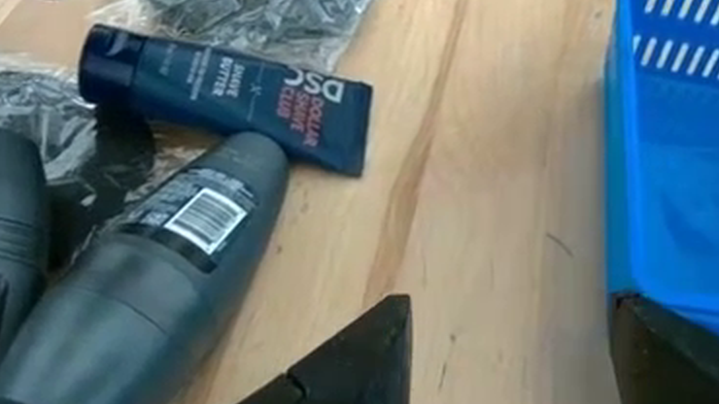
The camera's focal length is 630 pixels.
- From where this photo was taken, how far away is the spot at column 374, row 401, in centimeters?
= 7.6
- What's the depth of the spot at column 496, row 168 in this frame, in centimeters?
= 24.4
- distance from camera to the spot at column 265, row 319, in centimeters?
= 21.4
